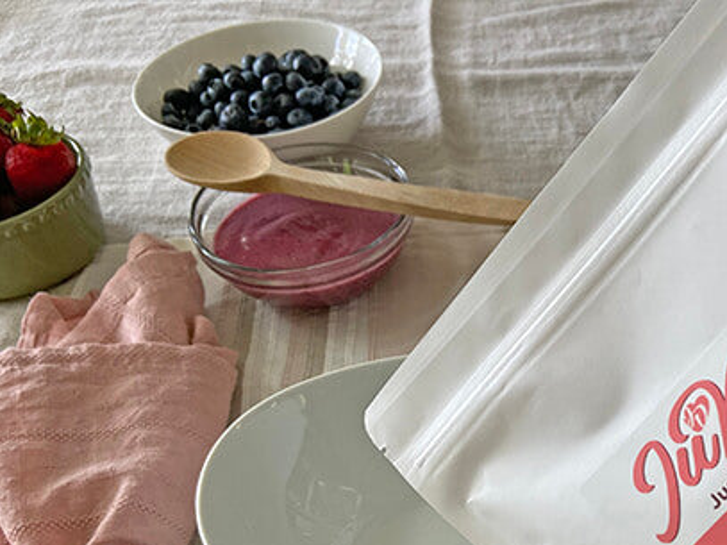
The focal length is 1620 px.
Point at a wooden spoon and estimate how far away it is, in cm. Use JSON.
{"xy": [336, 188], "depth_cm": 79.6}
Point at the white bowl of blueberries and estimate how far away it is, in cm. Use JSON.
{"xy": [263, 83], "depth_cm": 90.5}
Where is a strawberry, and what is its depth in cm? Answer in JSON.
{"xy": [38, 159], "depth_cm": 83.4}
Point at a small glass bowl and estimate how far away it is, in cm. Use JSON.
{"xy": [322, 272], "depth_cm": 81.2}
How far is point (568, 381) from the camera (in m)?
0.544
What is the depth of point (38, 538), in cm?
68.7
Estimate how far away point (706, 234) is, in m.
0.533
